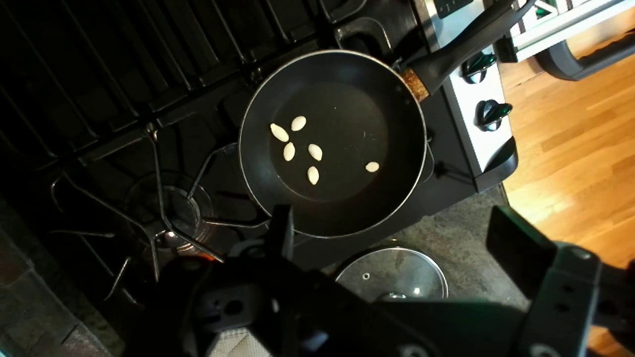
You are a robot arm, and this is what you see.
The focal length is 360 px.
am i right that the counter at (471, 238) is further from camera than the burner at (168, 208)
[1] No
[2] Yes
2
How far back from the lens is the control knobs at (493, 114)?
[1] 24.2 cm
[2] 50.7 cm
[3] 11.6 cm
[4] 106.3 cm
2
How much distance separates the camera from the point at (604, 191)?
[1] 151.7 cm
[2] 104.8 cm
1
what depth is the point at (604, 83) at
[1] 32.7 cm
[2] 16.1 cm
[3] 135.2 cm
[4] 66.4 cm
3
Camera-to-point at (212, 229) range?
[1] 82.2 cm
[2] 47.7 cm
2
How much distance separates the camera from the point at (49, 308)?
[1] 191.9 cm
[2] 48.6 cm
[3] 96.6 cm
2
